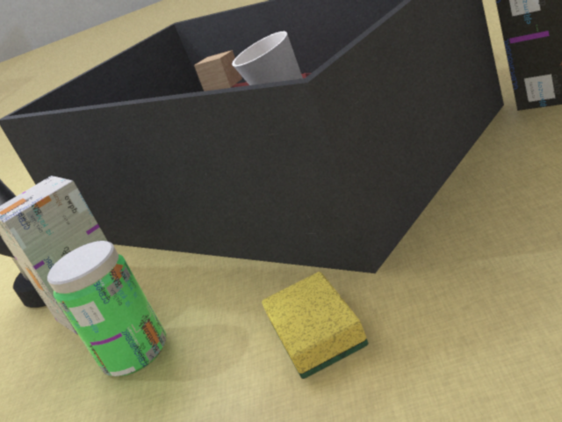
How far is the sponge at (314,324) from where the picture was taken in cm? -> about 59.2cm
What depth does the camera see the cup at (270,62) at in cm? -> about 85.3cm
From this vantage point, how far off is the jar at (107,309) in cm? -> about 64.1cm
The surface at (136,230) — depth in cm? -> about 92.4cm
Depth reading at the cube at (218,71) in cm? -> about 95.6cm
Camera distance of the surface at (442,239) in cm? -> about 68.9cm
